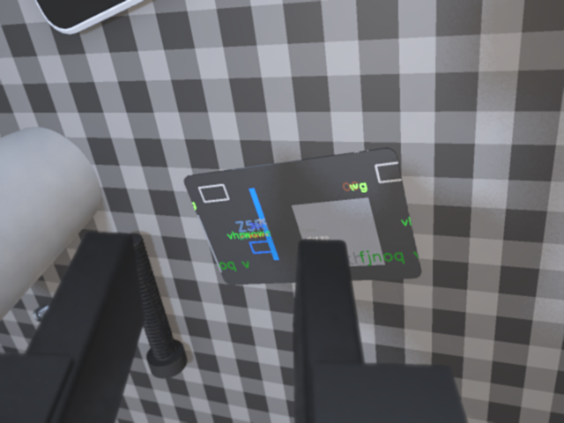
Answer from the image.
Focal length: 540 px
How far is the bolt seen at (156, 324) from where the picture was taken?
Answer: about 25.0 centimeters
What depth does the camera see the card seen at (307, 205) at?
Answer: about 20.4 centimeters
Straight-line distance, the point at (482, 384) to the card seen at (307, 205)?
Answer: about 10.4 centimeters
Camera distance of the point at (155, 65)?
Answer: about 19.6 centimeters
